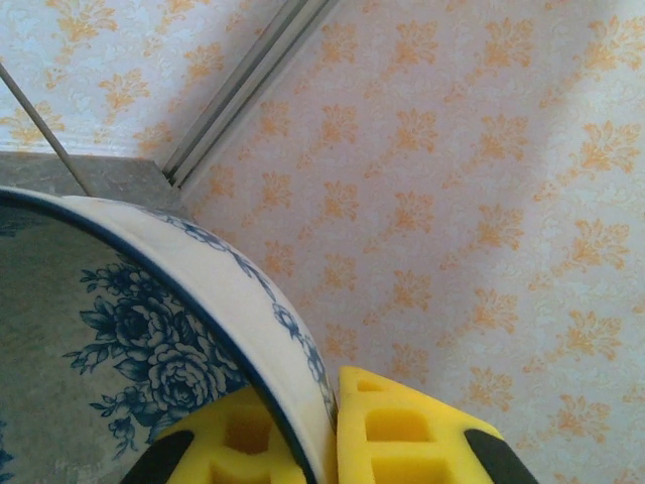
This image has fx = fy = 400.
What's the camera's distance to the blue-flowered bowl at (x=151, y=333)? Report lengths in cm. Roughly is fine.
12
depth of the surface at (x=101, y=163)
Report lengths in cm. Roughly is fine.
47
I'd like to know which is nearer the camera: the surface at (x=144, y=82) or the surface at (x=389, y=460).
surface at (x=389, y=460)
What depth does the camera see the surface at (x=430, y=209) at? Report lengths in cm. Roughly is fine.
45
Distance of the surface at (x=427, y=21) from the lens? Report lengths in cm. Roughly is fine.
43
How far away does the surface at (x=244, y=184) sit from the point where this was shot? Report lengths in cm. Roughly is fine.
56
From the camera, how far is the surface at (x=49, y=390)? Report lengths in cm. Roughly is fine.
12
